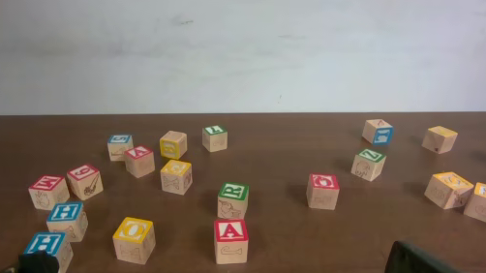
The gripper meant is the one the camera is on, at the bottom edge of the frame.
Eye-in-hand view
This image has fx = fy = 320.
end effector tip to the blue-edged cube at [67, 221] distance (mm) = 262
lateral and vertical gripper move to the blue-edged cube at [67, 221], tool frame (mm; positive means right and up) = [-145, -124]
